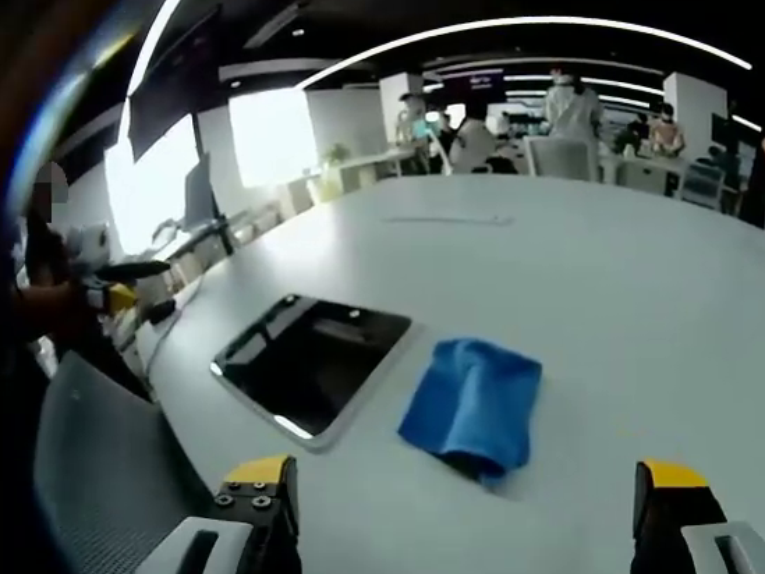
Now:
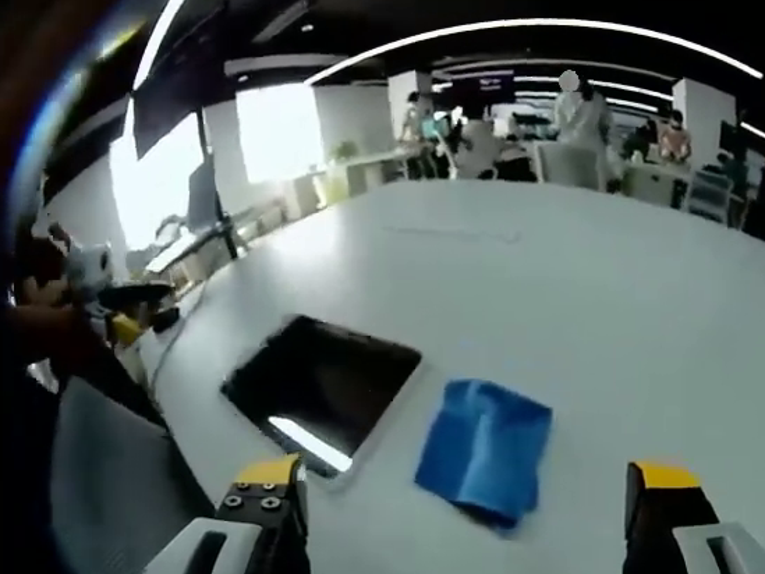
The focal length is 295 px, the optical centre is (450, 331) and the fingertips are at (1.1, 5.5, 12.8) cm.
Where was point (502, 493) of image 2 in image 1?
[490, 443]
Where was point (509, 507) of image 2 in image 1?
[497, 456]
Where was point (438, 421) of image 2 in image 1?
[425, 377]
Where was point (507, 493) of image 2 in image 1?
[496, 443]
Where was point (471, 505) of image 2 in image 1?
[458, 453]
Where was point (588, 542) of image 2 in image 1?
[586, 499]
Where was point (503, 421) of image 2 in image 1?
[492, 376]
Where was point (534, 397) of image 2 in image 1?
[523, 353]
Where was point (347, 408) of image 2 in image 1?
[335, 374]
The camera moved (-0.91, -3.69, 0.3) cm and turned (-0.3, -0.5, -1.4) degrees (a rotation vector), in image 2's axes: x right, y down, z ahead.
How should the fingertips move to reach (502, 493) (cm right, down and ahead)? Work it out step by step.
In image 1: (490, 443)
Lens distortion: too large to triangulate
Depth by eye ≈ 16.0 cm
Right of the camera ≈ 3.2 cm
Down from the camera ≈ 10.0 cm
From the fingertips = (right, down, depth) − fingertips = (3.2, 10.0, 16.0) − (1.1, 5.5, 12.8) = (2.1, 4.5, 3.2) cm
Between the fingers? no
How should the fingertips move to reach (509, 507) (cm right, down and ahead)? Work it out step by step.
In image 1: (497, 456)
Lens distortion: too large to triangulate
Depth by eye ≈ 15.2 cm
Right of the camera ≈ 3.5 cm
Down from the camera ≈ 10.6 cm
From the fingertips = (right, down, depth) − fingertips = (3.5, 10.6, 15.2) − (1.1, 5.5, 12.8) = (2.4, 5.1, 2.4) cm
Between the fingers? no
